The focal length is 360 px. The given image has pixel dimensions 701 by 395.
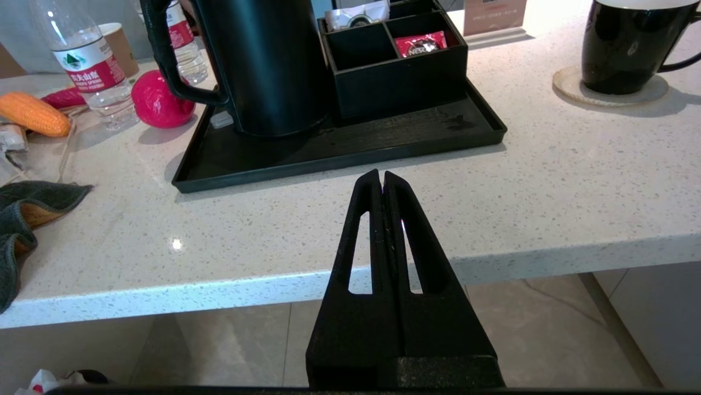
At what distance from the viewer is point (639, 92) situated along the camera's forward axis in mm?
410

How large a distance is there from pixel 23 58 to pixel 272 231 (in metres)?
0.898

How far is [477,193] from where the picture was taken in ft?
1.087

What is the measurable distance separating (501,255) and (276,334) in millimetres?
949

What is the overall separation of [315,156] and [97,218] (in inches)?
9.73

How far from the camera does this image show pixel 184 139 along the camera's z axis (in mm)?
484

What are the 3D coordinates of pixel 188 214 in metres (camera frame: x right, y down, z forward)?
(-0.168, 0.016, 0.367)

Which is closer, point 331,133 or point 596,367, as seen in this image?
point 331,133

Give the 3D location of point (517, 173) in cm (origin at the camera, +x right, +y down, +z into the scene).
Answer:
(16.2, -2.5, 34.4)

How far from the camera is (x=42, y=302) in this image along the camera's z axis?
0.313 meters

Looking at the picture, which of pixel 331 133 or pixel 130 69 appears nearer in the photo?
pixel 331 133

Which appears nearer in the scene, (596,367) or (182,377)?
(596,367)

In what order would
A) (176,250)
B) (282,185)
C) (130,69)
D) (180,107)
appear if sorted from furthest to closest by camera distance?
(130,69) > (180,107) > (282,185) > (176,250)

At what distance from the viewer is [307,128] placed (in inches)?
17.58

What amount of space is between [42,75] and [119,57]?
0.339m

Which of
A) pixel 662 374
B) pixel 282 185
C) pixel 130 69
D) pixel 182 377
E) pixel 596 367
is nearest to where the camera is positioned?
pixel 282 185

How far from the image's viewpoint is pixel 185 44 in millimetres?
582

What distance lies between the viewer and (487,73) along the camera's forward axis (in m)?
0.502

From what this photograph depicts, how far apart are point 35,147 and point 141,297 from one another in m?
0.392

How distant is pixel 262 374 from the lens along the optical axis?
3.305 ft

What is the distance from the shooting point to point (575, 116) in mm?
400

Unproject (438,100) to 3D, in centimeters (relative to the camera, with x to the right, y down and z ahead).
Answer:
(11.2, -12.7, 45.6)

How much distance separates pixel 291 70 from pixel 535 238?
0.301 meters
